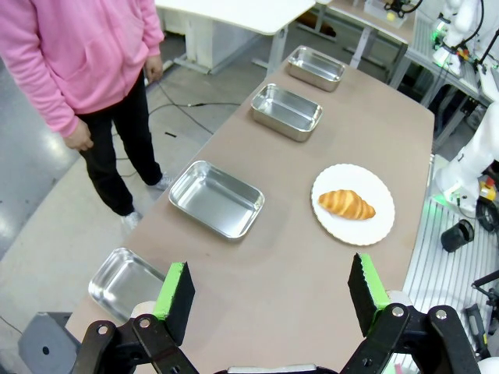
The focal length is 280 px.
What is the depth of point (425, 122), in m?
0.880
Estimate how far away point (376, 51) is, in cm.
266.2
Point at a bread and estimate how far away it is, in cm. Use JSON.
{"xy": [344, 202], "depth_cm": 62.5}
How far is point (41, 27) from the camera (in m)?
0.454
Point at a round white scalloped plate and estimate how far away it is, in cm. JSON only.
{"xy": [355, 178], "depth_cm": 69.9}
